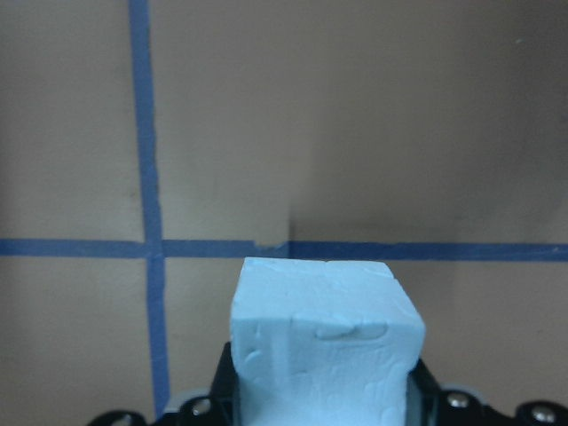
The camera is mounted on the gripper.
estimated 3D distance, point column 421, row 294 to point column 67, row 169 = 19.7 centimetres
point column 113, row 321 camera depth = 22.8 centimetres
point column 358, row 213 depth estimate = 21.1 centimetres
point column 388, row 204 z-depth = 20.9 centimetres
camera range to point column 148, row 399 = 23.6 centimetres
